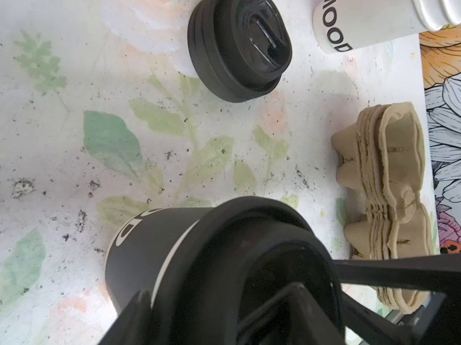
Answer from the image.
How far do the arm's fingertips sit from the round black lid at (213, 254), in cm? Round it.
roughly 2 centimetres

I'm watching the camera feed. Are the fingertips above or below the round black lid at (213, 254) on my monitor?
below

